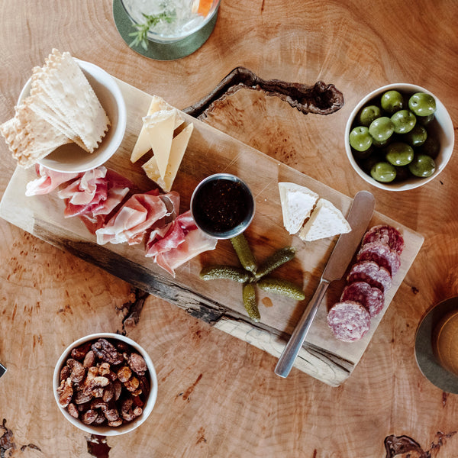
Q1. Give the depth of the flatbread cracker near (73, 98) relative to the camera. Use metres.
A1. 0.637 m, roughly.

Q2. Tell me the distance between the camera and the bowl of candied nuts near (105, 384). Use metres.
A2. About 0.718 m.

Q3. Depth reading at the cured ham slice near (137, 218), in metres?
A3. 0.715 m or so.

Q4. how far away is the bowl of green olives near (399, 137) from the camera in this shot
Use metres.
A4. Close to 0.703 m.

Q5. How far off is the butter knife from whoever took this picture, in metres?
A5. I'd say 0.752 m.

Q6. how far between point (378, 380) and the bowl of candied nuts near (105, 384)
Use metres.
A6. I'd say 0.335 m.

